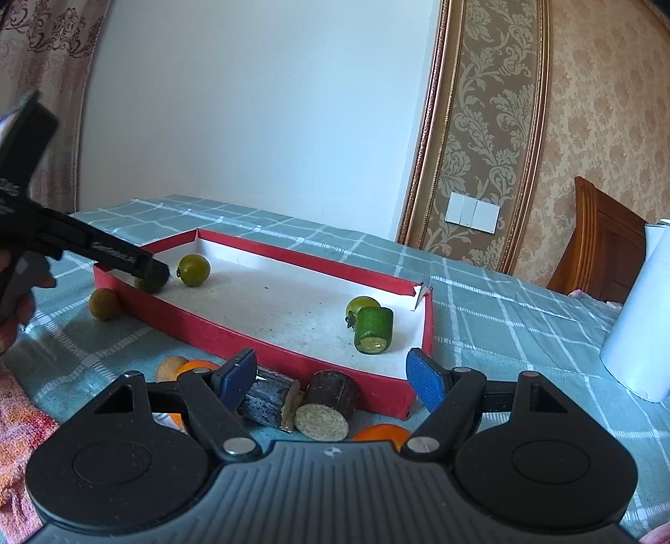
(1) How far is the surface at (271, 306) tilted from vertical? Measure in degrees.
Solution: 89°
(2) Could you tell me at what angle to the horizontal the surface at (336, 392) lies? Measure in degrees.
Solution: 7°
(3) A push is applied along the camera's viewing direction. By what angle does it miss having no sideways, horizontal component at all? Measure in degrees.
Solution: 70°
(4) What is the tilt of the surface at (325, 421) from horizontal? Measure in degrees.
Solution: 87°
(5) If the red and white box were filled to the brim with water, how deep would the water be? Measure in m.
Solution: 0.032 m
